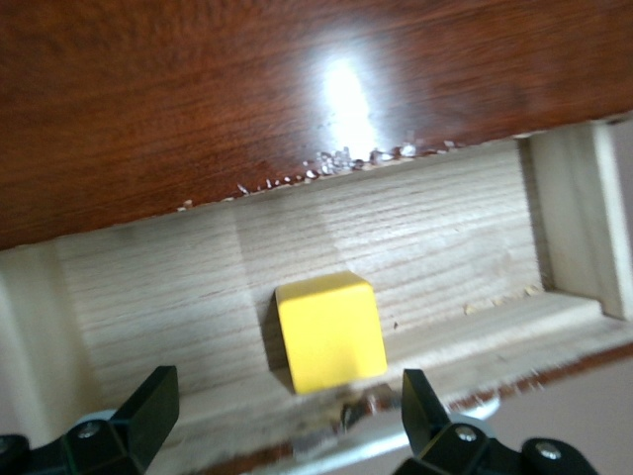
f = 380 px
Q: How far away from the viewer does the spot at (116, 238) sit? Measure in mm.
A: 219 millimeters
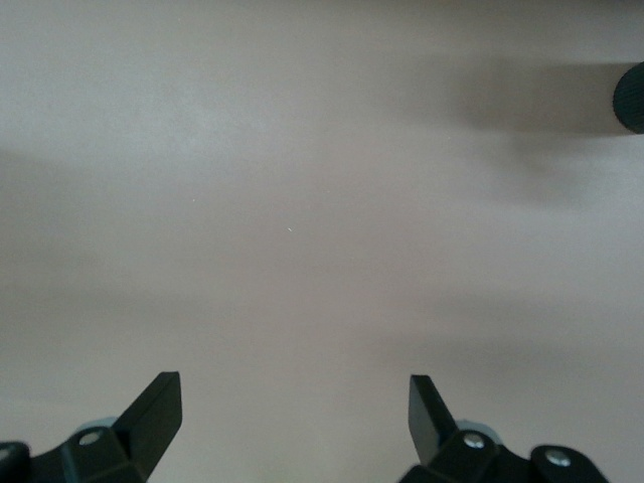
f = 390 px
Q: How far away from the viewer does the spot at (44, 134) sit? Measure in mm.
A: 572 millimeters
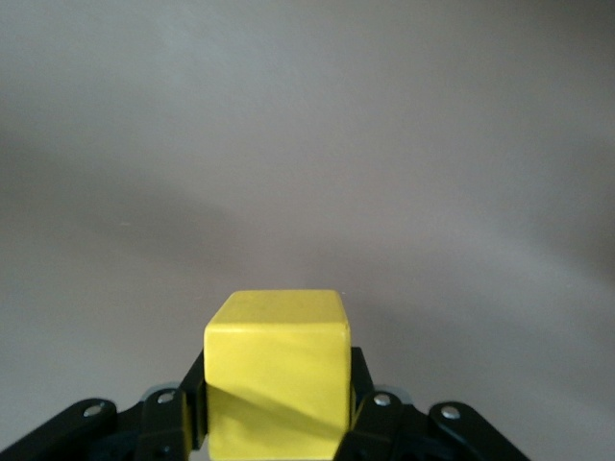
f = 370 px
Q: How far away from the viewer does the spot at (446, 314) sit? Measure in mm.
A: 318 millimeters
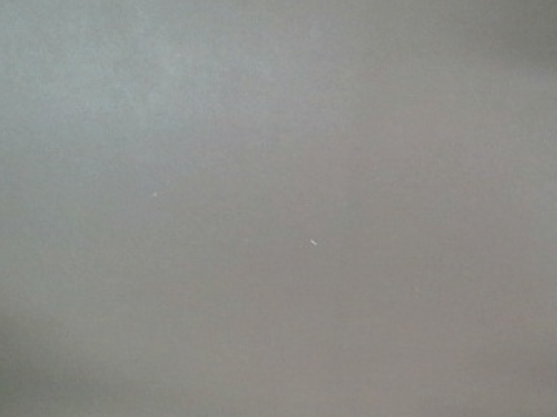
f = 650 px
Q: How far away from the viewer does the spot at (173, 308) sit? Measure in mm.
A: 606 millimeters
